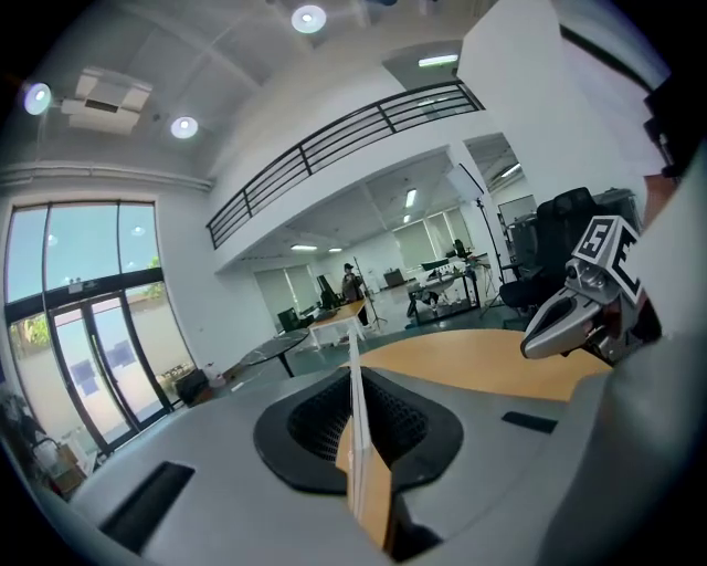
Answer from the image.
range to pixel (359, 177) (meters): 2.08
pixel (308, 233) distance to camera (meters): 4.09
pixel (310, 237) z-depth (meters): 4.35
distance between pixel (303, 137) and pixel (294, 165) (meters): 0.57
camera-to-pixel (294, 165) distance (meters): 2.45
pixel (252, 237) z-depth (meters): 2.79
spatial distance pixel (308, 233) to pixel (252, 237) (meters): 1.57
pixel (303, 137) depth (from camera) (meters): 2.32
